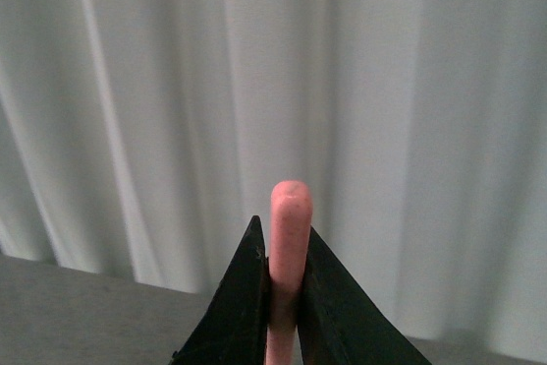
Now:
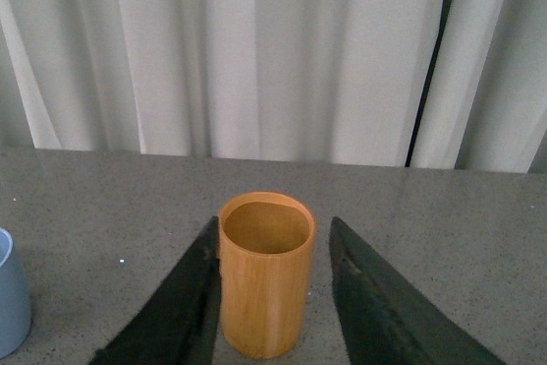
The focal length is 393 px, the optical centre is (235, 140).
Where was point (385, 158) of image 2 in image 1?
out of view
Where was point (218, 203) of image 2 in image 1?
out of view
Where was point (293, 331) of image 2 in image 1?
out of view
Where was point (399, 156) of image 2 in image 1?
out of view
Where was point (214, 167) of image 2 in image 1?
hidden
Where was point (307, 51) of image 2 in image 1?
[466, 224]
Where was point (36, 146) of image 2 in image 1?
[138, 281]
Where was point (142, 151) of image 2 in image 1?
hidden
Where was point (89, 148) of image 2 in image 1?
[192, 290]
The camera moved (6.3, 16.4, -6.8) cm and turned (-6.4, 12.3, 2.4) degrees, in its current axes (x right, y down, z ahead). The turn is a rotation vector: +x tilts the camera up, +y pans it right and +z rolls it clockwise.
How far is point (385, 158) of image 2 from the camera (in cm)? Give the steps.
In image 1: out of view, so can't triangulate
Depth ≈ 62.6 cm
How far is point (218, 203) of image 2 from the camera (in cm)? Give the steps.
In image 1: out of view, so can't triangulate
Depth ≈ 55.3 cm
